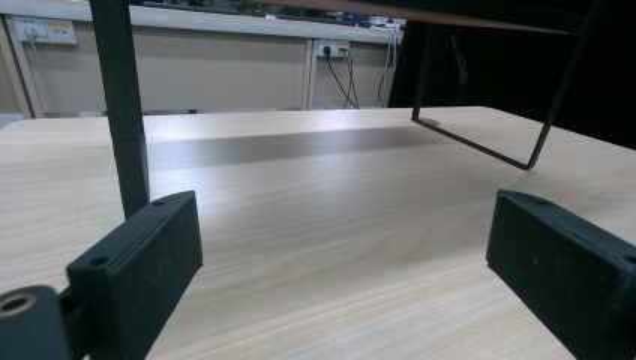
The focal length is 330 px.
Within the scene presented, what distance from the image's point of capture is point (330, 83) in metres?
1.607

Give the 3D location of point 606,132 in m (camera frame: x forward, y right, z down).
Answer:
(0.908, 0.812, -0.135)

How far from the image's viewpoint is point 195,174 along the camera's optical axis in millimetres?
248

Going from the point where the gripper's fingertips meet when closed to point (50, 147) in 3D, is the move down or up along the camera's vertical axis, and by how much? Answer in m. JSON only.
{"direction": "up", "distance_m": 0.035}

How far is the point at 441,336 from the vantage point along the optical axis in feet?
0.436

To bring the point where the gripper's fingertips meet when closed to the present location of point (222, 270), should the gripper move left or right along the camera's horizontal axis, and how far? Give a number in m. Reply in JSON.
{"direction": "left", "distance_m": 0.056}

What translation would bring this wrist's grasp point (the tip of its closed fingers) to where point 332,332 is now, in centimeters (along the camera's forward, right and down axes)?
(1.8, -0.4, 5.4)

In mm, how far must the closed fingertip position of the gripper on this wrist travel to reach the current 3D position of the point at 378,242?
85

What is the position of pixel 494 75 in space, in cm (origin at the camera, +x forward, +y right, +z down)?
(117.3, 64.0, -38.1)

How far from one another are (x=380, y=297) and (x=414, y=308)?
16mm

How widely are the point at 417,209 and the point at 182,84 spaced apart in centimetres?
132.3

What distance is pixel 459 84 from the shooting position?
129.3 centimetres

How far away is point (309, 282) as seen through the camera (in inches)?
6.10

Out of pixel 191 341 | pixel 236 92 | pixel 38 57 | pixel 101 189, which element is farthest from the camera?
pixel 236 92

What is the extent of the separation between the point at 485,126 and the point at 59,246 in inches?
19.04

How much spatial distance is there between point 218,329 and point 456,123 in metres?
0.432

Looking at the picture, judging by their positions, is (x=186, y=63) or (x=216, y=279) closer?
(x=216, y=279)

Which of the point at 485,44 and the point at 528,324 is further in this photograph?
the point at 485,44

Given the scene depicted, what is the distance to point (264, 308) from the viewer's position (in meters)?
0.140

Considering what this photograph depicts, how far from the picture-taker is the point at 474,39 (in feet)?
3.960

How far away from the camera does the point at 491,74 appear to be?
3.879 feet

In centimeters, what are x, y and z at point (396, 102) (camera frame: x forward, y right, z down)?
(160.0, 38.8, -38.4)

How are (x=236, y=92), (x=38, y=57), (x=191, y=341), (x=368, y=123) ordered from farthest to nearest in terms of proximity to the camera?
(x=236, y=92)
(x=38, y=57)
(x=368, y=123)
(x=191, y=341)

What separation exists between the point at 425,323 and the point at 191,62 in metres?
1.387

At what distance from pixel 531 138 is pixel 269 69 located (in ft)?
3.980

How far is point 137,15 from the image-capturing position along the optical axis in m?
1.155
